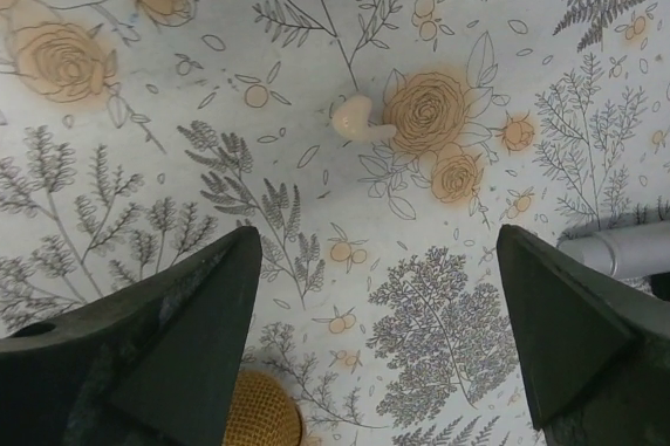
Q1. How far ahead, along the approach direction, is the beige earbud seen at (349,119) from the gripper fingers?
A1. 2.7in.

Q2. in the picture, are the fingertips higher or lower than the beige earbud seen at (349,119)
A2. Lower.

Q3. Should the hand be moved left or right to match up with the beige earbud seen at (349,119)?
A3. Left.

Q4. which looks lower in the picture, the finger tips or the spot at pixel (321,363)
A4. The spot at pixel (321,363).

